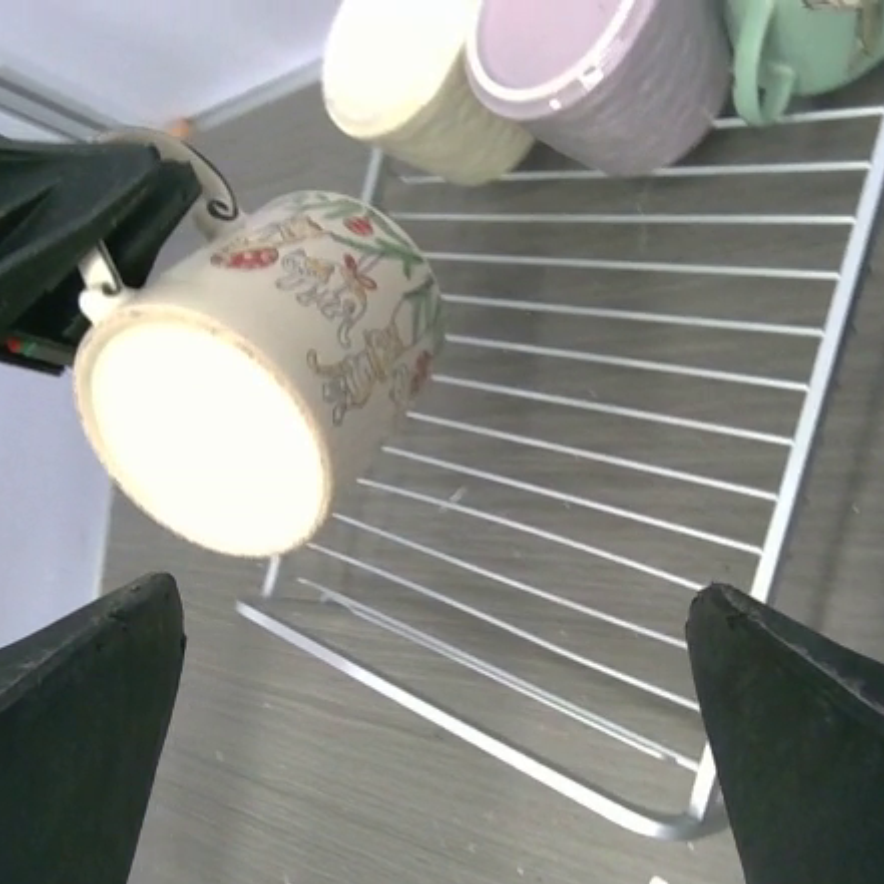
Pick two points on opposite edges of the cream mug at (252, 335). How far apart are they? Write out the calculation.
True size ≈ 13.3 cm
Edges: (180, 534), (304, 193)
Size in pixels = sqrt((304 - 180)^2 + (534 - 193)^2) = 363 px
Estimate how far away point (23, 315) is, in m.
0.30
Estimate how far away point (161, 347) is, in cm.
27.7
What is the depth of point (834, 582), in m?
0.38
